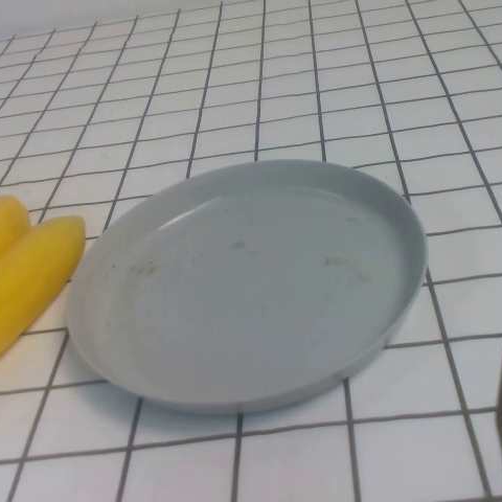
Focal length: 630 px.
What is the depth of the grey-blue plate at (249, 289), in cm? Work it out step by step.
True span ≈ 18.9 cm
Edges: (66, 313), (426, 262)
Apparent span = √((426 - 66)² + (313 - 262)²) = 364 px
Distance from the camera = focal length × true span / apparent span = 630 × 18.9 / 364 = 32.7 cm
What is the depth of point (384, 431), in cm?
27.3
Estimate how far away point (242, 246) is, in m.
0.383
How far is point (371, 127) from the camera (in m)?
0.479
